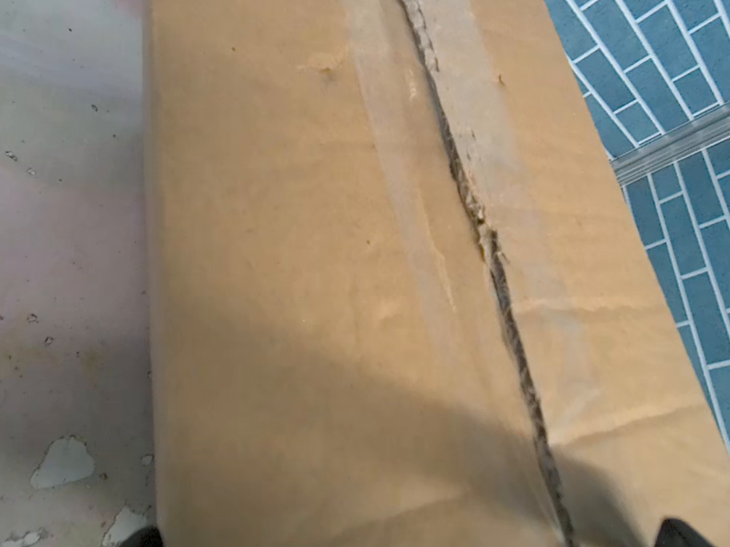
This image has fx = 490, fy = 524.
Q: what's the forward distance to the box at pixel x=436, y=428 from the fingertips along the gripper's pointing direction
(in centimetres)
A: About 0.7cm.
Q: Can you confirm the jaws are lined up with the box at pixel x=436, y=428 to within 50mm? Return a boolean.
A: True
